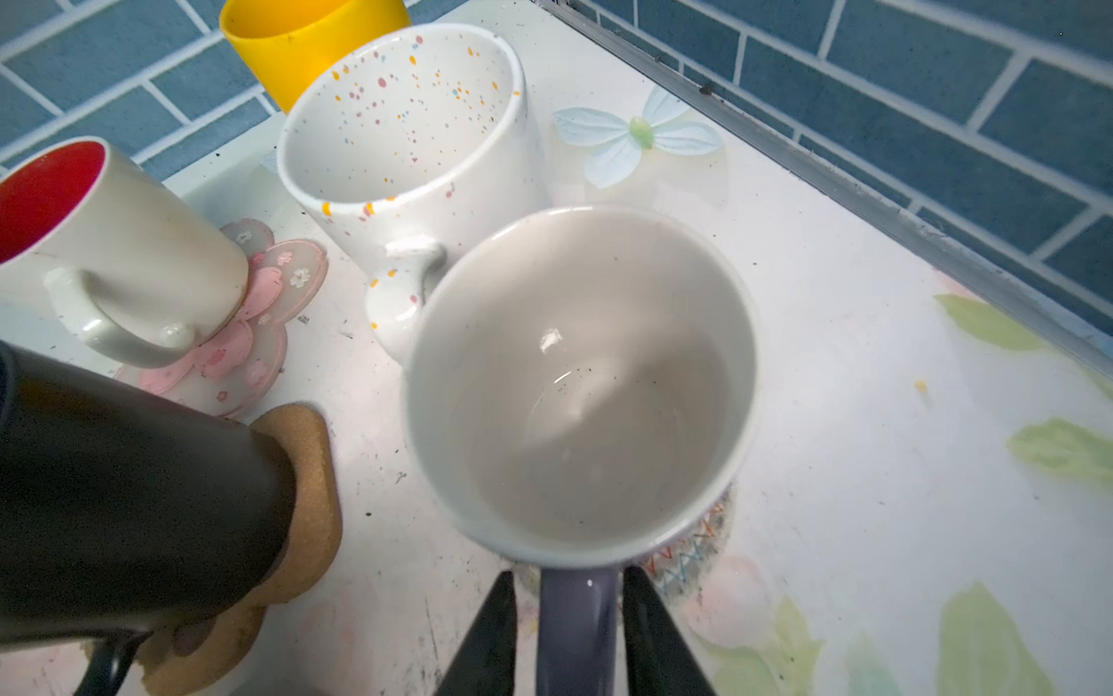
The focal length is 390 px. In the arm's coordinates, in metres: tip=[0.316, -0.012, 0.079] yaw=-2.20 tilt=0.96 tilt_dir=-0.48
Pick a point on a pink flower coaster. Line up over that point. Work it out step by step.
Pink flower coaster: at (258, 337)
Spot straight below the gripper: (564, 583)
Error right in the image ≈ -0.203 m
Error up in the image ≈ 0.121 m
Image right, in the arm's axes = (cos(yaw), sin(yaw)) = (cos(-2.20), sin(-2.20)) = (-0.589, -0.808)
Image up, in the arm's axes = (-sin(yaw), cos(yaw)) = (0.808, -0.589)
Move = error right * image right + error up * image up = -0.203 * (-0.589, -0.808) + 0.121 * (0.808, -0.589) = (0.217, 0.093) m
Goal = tip + move = (0.316, -0.012) + (0.217, 0.093) = (0.533, 0.081) m
Distance to move = sqrt(0.217^2 + 0.093^2) = 0.236 m
Lined up already (within 0.02 m)? 0.236 >= 0.02, so no
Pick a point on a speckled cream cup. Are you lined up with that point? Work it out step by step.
Speckled cream cup: at (410, 139)
Spot straight below the gripper: (564, 583)
Error right in the image ≈ -0.073 m
Error up in the image ≈ 0.170 m
Image right, in the arm's axes = (cos(yaw), sin(yaw)) = (cos(-2.20), sin(-2.20)) = (-0.589, -0.808)
Image up, in the arm's axes = (-sin(yaw), cos(yaw)) = (0.808, -0.589)
Move = error right * image right + error up * image up = -0.073 * (-0.589, -0.808) + 0.170 * (0.808, -0.589) = (0.180, -0.041) m
Goal = tip + move = (0.316, -0.012) + (0.180, -0.041) = (0.496, -0.053) m
Distance to move = sqrt(0.180^2 + (-0.041)^2) = 0.185 m
Lined up (within 0.02 m)? 0.185 >= 0.02, so no
